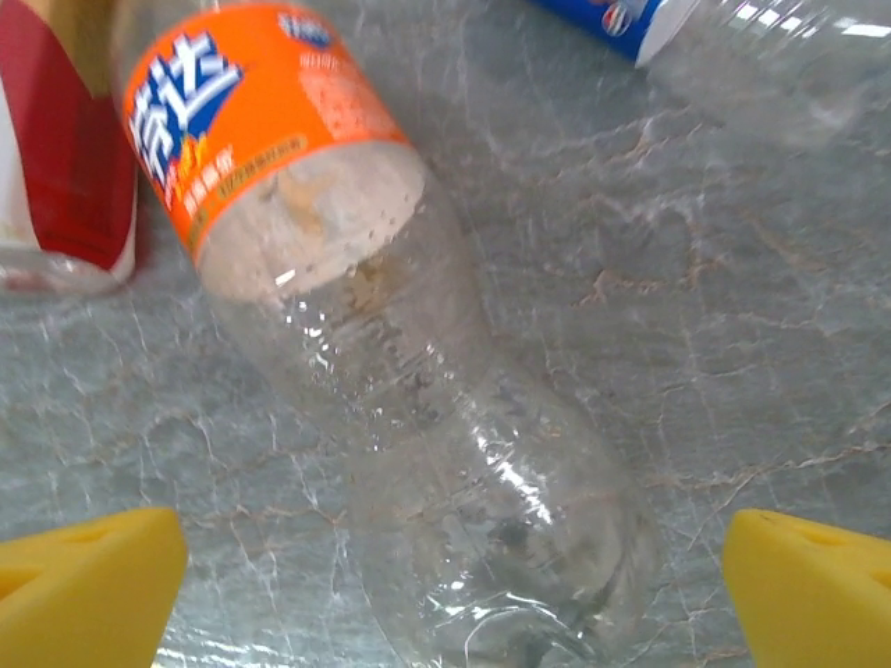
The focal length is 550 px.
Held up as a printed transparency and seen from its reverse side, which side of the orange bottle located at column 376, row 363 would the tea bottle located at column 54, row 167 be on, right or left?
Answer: right
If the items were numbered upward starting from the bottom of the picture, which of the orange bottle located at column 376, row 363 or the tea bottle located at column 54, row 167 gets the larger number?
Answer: the tea bottle
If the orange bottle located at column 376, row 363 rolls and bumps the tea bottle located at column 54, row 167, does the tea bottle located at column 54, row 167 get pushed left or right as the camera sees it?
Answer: left
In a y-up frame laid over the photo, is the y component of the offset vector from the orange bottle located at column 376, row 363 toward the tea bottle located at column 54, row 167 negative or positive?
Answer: positive
